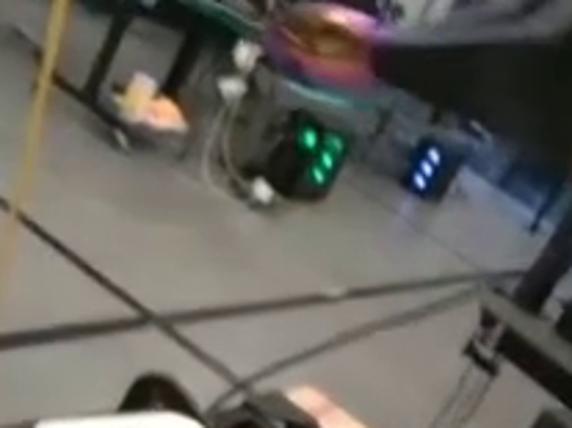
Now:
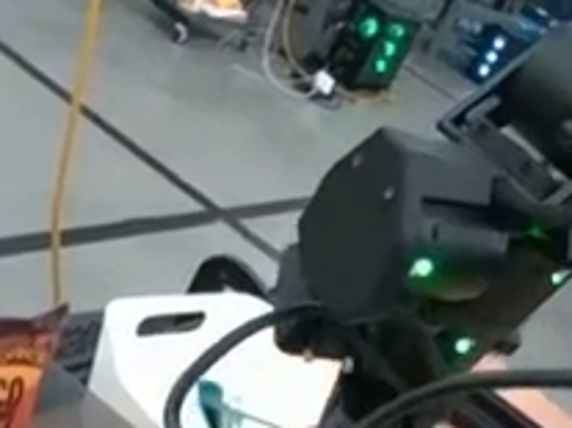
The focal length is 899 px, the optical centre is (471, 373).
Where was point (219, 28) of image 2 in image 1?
[160, 139]
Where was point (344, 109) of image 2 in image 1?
[282, 217]
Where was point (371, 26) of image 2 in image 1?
[310, 138]
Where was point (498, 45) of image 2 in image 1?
[433, 158]
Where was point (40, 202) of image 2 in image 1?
out of view
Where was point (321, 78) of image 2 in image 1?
[260, 187]
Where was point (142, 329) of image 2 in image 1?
out of view
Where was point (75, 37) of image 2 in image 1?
[14, 145]
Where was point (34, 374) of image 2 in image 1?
out of view
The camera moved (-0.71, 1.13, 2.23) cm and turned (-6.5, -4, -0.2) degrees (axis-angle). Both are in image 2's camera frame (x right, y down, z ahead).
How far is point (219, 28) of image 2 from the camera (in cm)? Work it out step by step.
Match in image 1: (160, 139)
Lens distortion: small
Corrected for the turn = (160, 139) rotated by (6.5, 4, 0.2) degrees = (220, 32)
Shift in y = 32 - 28 = 4 px, too small to triangulate
Estimated depth ≈ 423.2 cm
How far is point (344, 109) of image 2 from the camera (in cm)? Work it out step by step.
Match in image 1: (282, 217)
Lens distortion: small
Corrected for the turn = (282, 217) rotated by (6.5, 4, 0.2) degrees = (343, 111)
Shift in y = 111 - 109 = 2 px, too small to triangulate
Estimated depth ≈ 457.2 cm
